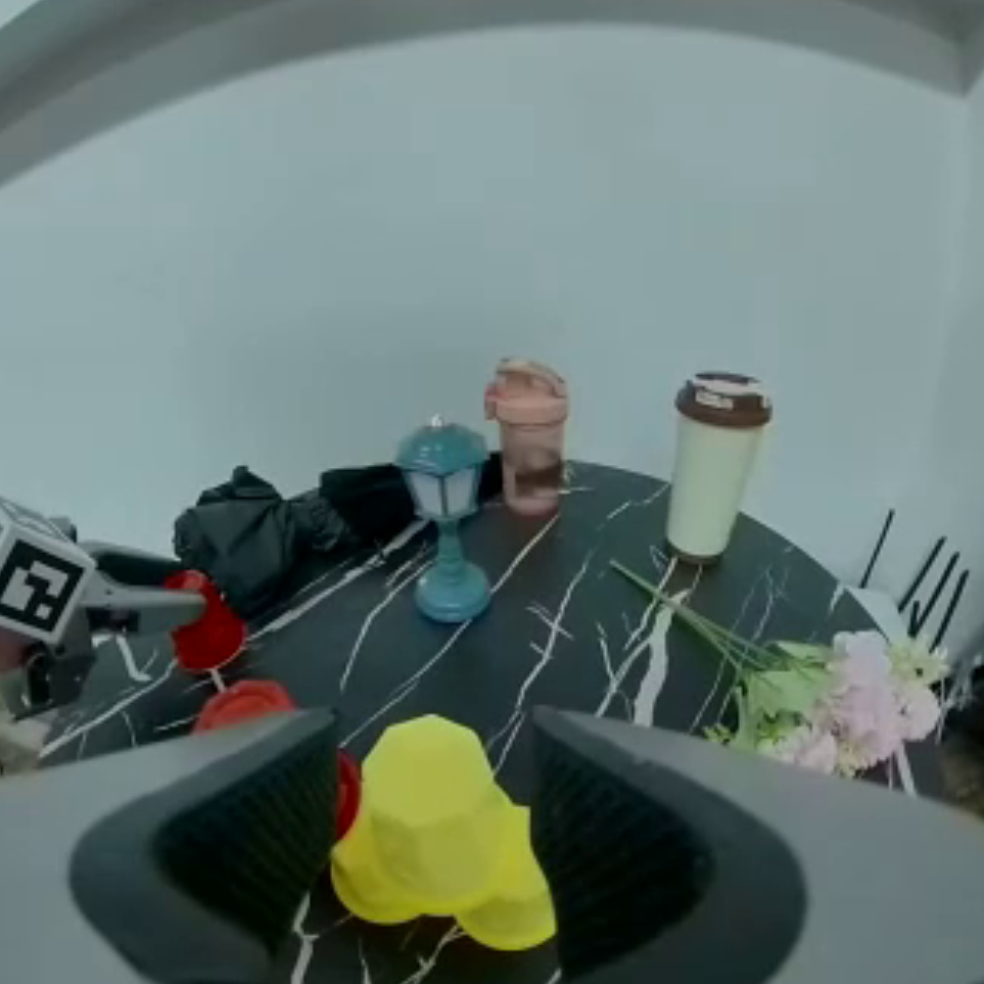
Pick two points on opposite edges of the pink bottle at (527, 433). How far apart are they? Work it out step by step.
True span ≈ 18.5 cm
Edges: (527, 363), (527, 513)
Apparent span = 513 - 363 = 150 px
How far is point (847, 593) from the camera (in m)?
0.375
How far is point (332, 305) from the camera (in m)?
0.640
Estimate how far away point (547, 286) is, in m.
0.599
